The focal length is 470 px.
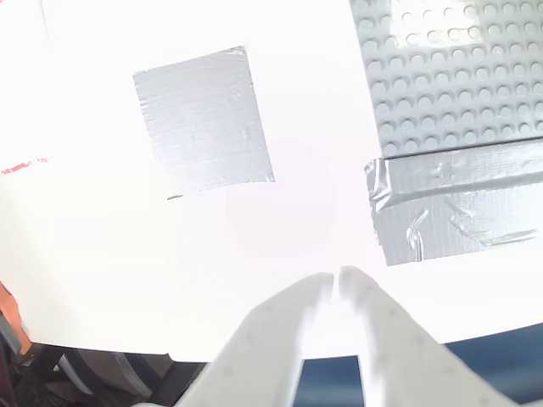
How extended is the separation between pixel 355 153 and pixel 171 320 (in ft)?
0.467

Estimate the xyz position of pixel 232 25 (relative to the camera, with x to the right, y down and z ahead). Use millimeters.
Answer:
(-22, -63, 171)

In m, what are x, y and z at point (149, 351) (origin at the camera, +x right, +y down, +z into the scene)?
(-0.087, 0.105, 0.259)

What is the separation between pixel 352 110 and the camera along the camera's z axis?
17.6cm

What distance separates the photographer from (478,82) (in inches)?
6.30

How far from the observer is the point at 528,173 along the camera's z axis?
17.0 cm

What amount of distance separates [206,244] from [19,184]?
124mm

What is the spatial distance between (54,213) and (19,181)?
31 mm

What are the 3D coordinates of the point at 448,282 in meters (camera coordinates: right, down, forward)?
(0.075, 0.046, 0.199)

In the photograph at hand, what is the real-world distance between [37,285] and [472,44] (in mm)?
287

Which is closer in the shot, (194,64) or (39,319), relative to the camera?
(194,64)

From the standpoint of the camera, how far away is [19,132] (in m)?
0.214

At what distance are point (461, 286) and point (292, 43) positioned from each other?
5.24 inches

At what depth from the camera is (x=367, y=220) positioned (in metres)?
0.194

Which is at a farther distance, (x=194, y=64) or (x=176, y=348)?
(x=176, y=348)

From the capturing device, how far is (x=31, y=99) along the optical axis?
20.3 centimetres

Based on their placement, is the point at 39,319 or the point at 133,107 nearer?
the point at 133,107

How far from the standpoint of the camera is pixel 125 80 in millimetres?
189

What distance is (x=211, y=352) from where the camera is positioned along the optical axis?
0.814ft

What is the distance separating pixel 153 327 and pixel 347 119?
16.6 centimetres

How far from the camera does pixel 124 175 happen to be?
20.9 cm
